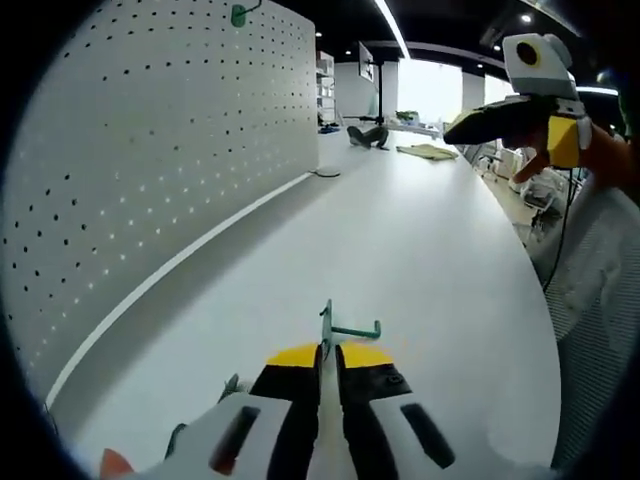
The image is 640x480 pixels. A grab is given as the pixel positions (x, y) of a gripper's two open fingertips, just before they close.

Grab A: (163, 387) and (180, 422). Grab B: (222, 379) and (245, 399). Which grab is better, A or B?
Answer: B

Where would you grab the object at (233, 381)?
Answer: [[220, 379], [252, 395]]

